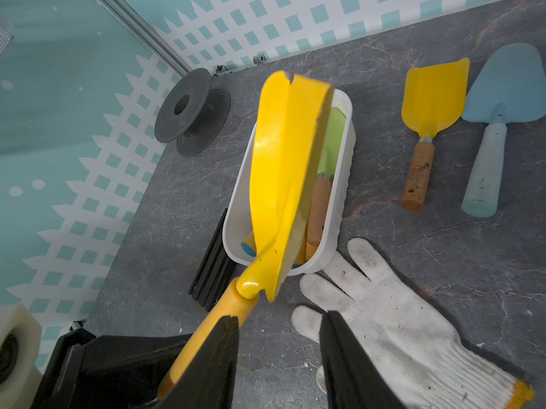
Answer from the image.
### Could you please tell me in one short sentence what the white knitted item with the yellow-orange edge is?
It is a work glove.

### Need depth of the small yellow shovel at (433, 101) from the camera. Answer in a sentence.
Judging by eye, the small yellow shovel at (433, 101) is 29.3 centimetres from the camera.

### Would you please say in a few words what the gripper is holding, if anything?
A yellow garden trowel

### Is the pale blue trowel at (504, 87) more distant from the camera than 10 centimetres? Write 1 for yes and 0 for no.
1

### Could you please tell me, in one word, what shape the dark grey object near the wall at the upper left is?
Round

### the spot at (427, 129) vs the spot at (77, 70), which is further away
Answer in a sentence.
Between the spot at (77, 70) and the spot at (427, 129), the one that lies farther from the camera is the spot at (77, 70).

